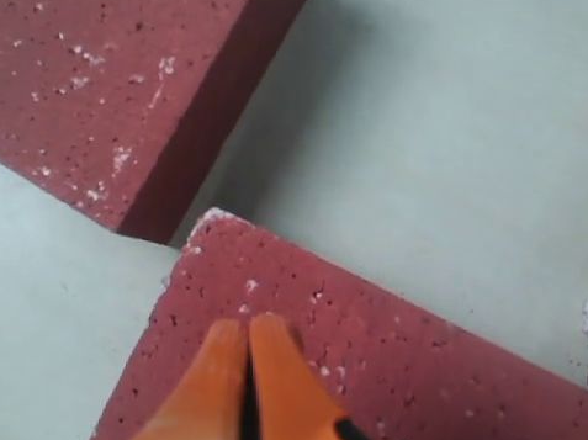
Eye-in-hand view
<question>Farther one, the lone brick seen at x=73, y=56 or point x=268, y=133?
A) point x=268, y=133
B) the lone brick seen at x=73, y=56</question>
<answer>A</answer>
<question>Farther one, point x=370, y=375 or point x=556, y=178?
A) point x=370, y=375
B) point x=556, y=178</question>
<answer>B</answer>
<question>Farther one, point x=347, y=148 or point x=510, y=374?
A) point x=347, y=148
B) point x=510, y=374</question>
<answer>A</answer>
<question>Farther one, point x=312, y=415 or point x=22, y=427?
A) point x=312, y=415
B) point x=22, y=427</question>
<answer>B</answer>
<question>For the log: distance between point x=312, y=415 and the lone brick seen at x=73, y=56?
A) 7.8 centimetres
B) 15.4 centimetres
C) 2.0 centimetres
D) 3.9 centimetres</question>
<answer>B</answer>
